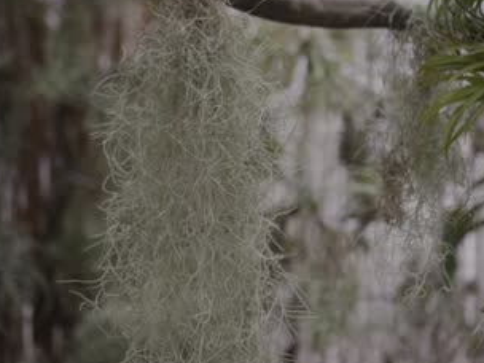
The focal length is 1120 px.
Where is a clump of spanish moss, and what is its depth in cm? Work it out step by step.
Position in the image: (417, 161)
Opposite edges: (417, 21), (421, 288)
Span in the image = √((421 − 417)² + (288 − 21)²) = 267 px
Physical span ≈ 35.0 cm
Depth = focal length × physical span / span in the image = 1120 × 35.0 / 267 = 146.8 cm
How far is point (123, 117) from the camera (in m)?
1.285
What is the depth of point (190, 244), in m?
1.264
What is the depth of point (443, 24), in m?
1.420
